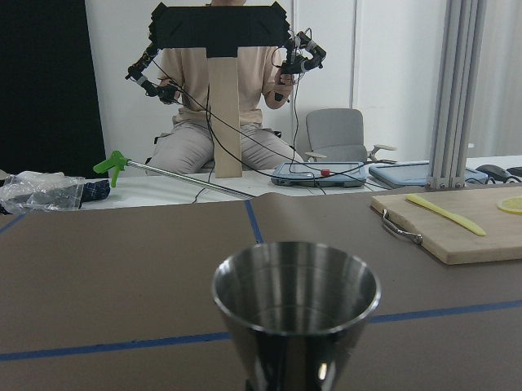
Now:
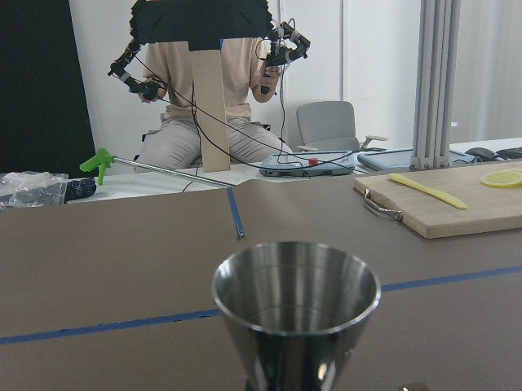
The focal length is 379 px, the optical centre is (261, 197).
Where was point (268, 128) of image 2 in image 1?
[279, 135]
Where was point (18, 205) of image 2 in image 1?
[35, 207]
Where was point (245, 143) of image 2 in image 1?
[255, 150]
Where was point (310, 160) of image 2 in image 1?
[322, 171]
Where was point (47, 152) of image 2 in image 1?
[57, 149]
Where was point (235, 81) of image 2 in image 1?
[248, 87]
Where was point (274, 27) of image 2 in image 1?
[291, 36]
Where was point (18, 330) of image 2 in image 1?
[54, 344]
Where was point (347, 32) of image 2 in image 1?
[360, 41]
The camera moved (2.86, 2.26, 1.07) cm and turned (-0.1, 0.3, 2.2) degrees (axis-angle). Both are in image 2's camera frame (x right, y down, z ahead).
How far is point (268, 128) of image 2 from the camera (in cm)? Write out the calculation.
Match in image 1: (279, 135)
Lens distortion: small
Corrected for the turn = (279, 135) rotated by (0.1, -0.3, -2.2) degrees = (275, 134)
Parallax in x = 275 - 268 = 7 px, too small to triangulate
Depth: about 168.6 cm
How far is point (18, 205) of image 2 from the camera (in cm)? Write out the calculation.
Match in image 1: (35, 207)
Lens distortion: small
Corrected for the turn = (35, 207) rotated by (0.1, -0.3, -2.2) degrees = (33, 215)
Parallax in x = 33 - 18 = 15 px
Pixels from centre = 33 - 261 = -228 px
Depth = (focal length * move right - pixels from centre * move ahead) / parallax = (379 * 2.86 - (-228) * 1.07) / 15 = (1083.94 - (-243.96)) / 15 = 1327.9 / 15 = 88.5 cm
